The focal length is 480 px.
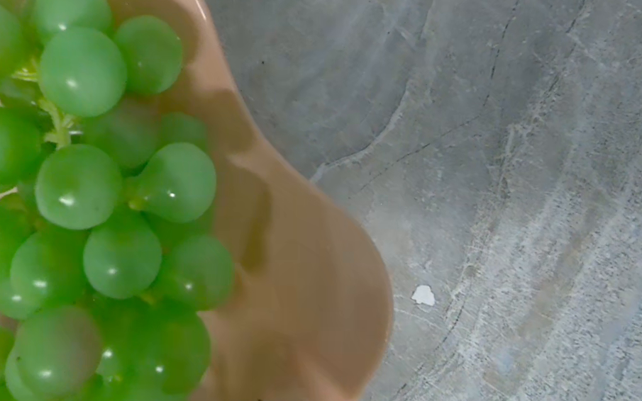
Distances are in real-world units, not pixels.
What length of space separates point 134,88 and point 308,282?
66mm

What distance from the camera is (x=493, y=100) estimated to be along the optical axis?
206 mm

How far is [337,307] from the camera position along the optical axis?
12.9cm

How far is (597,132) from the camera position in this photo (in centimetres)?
21.4

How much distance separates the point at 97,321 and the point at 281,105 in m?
0.109

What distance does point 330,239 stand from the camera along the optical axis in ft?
0.420

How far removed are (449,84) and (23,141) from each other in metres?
0.159

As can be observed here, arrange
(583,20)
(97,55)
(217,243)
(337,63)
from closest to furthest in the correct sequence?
(97,55)
(217,243)
(337,63)
(583,20)

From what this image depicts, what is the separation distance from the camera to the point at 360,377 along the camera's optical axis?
12.8 cm

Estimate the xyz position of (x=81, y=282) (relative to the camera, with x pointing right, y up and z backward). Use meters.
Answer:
(-0.056, -0.018, -0.106)

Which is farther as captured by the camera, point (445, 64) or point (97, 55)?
point (445, 64)

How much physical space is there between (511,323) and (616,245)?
0.053 metres

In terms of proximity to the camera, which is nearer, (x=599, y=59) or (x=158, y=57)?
(x=158, y=57)

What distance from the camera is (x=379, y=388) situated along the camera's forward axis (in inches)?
7.62

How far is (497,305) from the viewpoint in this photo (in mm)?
204

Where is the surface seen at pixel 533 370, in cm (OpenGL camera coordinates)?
(8.0, -6.1, -20.6)

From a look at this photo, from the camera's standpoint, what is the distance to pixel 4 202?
0.109 metres

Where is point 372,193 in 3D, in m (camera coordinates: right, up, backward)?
(0.019, 0.003, -0.195)

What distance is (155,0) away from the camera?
118 millimetres

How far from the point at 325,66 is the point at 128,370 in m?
0.130

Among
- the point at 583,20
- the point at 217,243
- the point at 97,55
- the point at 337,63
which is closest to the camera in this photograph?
the point at 97,55

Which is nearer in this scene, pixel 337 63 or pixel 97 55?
pixel 97 55
